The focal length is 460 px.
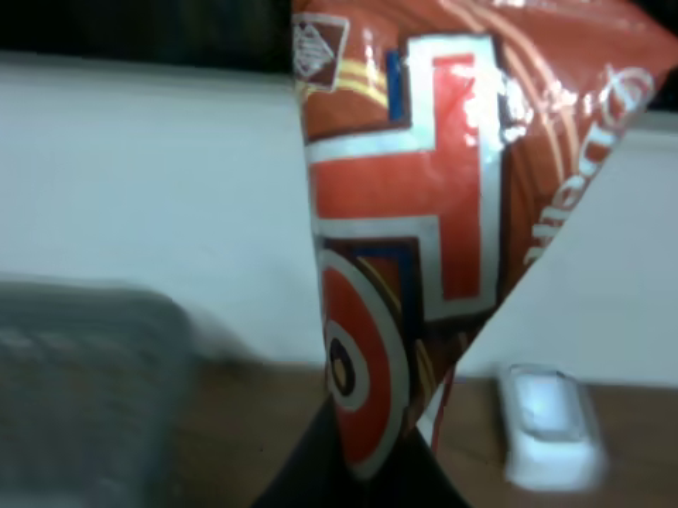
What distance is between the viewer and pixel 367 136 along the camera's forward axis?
64mm

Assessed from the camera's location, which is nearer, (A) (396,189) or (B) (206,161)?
(A) (396,189)

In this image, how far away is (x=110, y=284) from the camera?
0.587 meters

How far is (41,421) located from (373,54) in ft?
1.541

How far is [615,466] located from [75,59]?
0.762 m

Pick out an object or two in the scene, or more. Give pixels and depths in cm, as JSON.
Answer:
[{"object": "white wall", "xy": [86, 212], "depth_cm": 53.0}]

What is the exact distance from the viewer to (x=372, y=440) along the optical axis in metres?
0.071

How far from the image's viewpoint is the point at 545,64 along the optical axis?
62 mm

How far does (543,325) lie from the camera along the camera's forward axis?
57.8cm

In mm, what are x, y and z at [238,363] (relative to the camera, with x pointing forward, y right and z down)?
(647, -141, 153)

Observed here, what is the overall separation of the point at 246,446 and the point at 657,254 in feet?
1.732

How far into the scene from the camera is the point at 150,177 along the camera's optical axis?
50.0cm

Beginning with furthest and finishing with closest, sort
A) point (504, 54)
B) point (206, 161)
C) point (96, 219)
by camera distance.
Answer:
point (96, 219) > point (206, 161) > point (504, 54)

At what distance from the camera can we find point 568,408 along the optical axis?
20.34 inches

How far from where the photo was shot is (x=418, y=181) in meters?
0.063

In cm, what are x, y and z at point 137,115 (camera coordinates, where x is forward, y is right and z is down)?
(46.0, -19.9, -13.8)

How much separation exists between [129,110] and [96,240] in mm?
176
